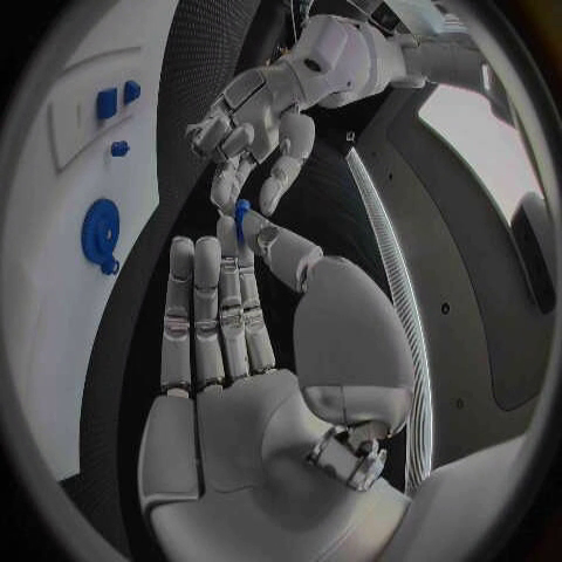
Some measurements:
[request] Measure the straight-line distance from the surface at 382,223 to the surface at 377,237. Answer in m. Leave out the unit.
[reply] 0.160
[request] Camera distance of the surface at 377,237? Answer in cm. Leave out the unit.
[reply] 174.7
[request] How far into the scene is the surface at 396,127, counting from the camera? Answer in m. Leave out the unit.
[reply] 1.461
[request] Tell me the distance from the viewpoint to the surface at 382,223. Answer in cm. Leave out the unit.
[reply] 170.0
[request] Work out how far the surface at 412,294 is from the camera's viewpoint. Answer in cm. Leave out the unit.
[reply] 122.0
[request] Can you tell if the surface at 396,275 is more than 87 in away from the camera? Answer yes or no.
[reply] no
